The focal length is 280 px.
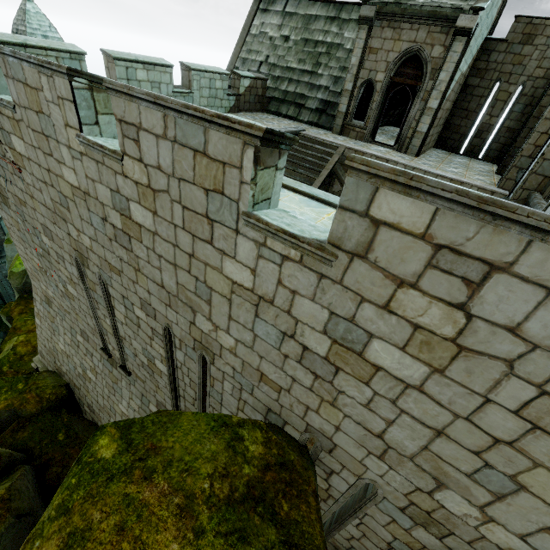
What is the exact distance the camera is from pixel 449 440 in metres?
2.74

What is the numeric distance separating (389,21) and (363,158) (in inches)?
537

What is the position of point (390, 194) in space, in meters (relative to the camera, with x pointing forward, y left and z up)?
(2.08, -0.87, 0.61)

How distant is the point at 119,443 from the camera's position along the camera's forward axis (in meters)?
3.19

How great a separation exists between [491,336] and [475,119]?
57.2ft

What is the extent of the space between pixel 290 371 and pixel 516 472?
237 cm

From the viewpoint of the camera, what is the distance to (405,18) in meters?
10.8

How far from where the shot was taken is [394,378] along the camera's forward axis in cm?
280

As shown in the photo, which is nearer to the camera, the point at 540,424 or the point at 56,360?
the point at 540,424

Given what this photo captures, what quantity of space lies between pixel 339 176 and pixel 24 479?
49.2 ft

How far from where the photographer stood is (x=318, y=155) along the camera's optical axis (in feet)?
40.1

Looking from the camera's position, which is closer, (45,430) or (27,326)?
(45,430)

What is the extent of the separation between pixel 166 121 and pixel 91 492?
3943 mm

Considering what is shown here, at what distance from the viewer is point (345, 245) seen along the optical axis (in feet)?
8.11

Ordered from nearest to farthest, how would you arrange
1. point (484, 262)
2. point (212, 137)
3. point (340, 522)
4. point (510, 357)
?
point (484, 262)
point (510, 357)
point (212, 137)
point (340, 522)

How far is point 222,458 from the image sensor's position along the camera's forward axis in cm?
333

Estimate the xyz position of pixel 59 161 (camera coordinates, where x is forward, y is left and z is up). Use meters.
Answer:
(4.87, 3.81, 2.02)

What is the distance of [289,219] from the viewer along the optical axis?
3094mm

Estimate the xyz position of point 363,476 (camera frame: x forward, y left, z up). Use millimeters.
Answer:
(3826, -1238, -2804)

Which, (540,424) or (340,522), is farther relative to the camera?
(340,522)

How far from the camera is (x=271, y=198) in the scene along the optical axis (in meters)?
3.18

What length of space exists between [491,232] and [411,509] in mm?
3729

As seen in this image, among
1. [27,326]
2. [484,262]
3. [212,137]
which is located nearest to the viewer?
[484,262]
